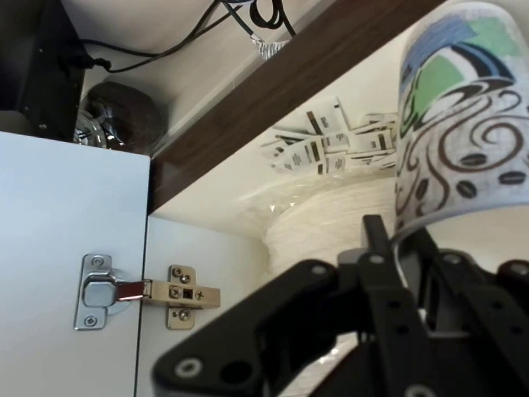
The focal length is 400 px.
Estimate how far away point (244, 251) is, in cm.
41.6
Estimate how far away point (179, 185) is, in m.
0.335
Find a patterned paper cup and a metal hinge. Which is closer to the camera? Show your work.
Patterned paper cup: at (497, 186), depth: about 12.6 cm
Metal hinge: at (109, 290), depth: about 30.9 cm
Depths: 12.6 < 30.9
Answer: patterned paper cup
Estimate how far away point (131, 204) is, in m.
0.348
